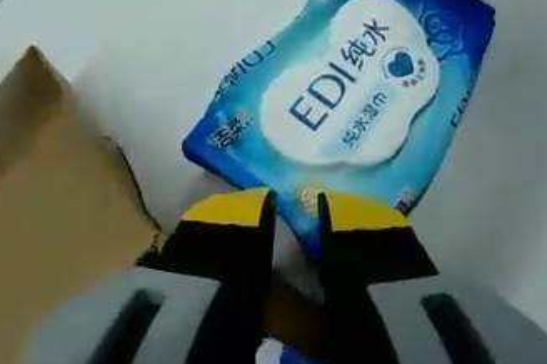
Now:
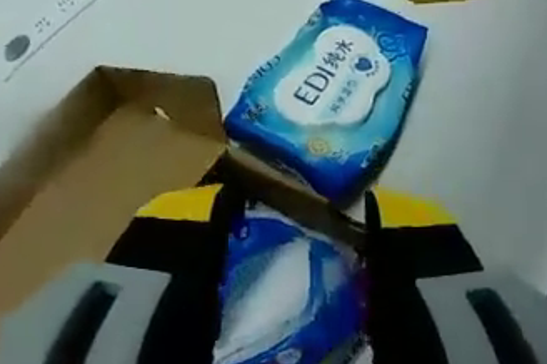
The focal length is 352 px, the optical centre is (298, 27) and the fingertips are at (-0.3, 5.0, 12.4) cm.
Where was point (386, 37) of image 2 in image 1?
[437, 19]
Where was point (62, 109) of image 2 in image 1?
out of view
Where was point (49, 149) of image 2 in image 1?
out of view
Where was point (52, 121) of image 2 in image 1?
out of view
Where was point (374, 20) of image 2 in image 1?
out of view
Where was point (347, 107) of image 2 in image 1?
[369, 138]
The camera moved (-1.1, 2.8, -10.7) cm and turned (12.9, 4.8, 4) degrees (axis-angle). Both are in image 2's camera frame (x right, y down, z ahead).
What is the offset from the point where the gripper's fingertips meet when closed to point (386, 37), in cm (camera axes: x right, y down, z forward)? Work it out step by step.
In image 1: (437, 19)
Lens distortion: small
With the camera's turn undone = (437, 19) rotated by (-12.9, -4.8, -4) degrees = (408, 90)
Disparity in y = 90 − 37 = 53 px
Pixels from centre = 90 − 27 = 63 px
Depth = (focal length × move down − pixels from centre × move ahead) / disparity = (352 × 2.8 − 63 × (-10.7)) / 53 = (985.6 − (-674.1)) / 53 = 1659.7 / 53 = 31.3 cm
Right of the camera ≈ 8.0 cm
Down from the camera ≈ 0.9 cm
Offset = (right, down, depth) − fingertips = (8.0, 0.9, 31.3) − (-0.3, 5.0, 12.4) = (8.3, -4.1, 18.9) cm
Would closing now pinch that exact spot? no
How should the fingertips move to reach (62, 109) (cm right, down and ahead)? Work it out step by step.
In image 1: out of view, so can't triangulate
Depth by eye ≈ 23.3 cm
Right of the camera ≈ -19.1 cm
Down from the camera ≈ 6.6 cm
Offset = (right, down, depth) − fingertips = (-19.1, 6.6, 23.3) − (-0.3, 5.0, 12.4) = (-18.8, 1.6, 10.9) cm
Would closing now pinch that exact spot? no
